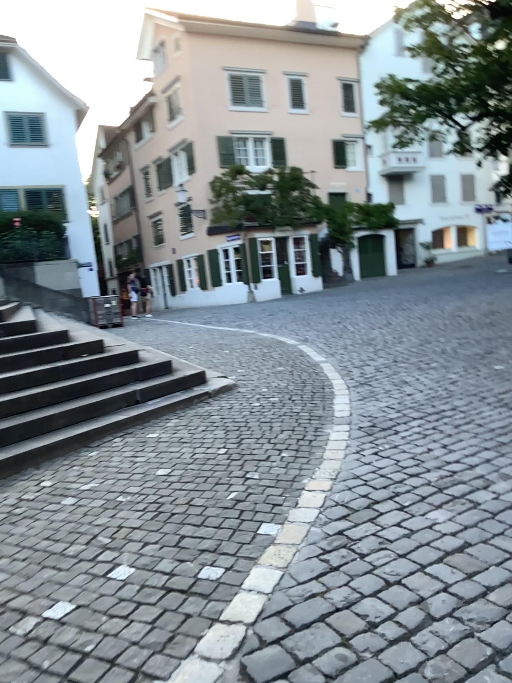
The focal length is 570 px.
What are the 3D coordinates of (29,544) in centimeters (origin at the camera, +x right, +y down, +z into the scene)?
(-119, 111, 298)

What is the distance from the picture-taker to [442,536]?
8.56 feet

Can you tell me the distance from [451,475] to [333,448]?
3.16 feet

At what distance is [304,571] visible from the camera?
250cm

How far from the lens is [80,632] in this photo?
219cm

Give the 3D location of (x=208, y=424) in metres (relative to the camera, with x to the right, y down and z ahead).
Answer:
(-0.41, 0.78, 4.90)

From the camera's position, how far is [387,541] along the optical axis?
2.64 meters

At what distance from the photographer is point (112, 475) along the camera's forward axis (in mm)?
3879

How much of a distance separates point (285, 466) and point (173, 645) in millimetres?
1810

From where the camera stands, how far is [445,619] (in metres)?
2.04

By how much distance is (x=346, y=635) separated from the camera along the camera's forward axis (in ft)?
6.66

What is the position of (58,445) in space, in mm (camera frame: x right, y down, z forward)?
(-1591, 904, 4590)

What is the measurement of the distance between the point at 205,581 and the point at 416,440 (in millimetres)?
2046

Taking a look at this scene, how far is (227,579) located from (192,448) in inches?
73.3

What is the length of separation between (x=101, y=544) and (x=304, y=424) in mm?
2167

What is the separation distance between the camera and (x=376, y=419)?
182 inches

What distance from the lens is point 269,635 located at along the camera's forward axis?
2086 mm
